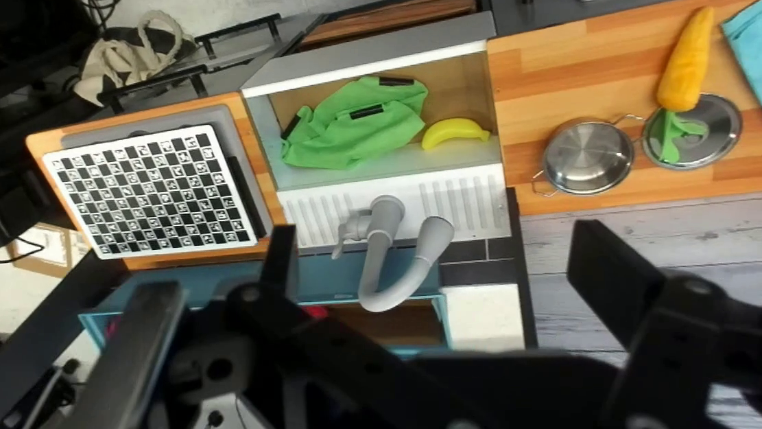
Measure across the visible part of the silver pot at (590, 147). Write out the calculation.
True span ≈ 9.5 cm
Edges: (586, 117), (589, 194)
Span in the image = sqrt((589 - 586)^2 + (194 - 117)^2) = 77 px
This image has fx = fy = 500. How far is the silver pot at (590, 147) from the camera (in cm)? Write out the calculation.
Distance from the camera = focal length * true span / span in the image = 500 * 9.5 / 77 = 61.7 cm
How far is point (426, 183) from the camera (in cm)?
69.1
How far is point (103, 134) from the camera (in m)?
0.795
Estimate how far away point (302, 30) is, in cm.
105.8
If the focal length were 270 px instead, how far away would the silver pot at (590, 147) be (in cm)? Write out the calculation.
Distance from the camera = focal length * true span / span in the image = 270 * 9.5 / 77 = 33.3 cm
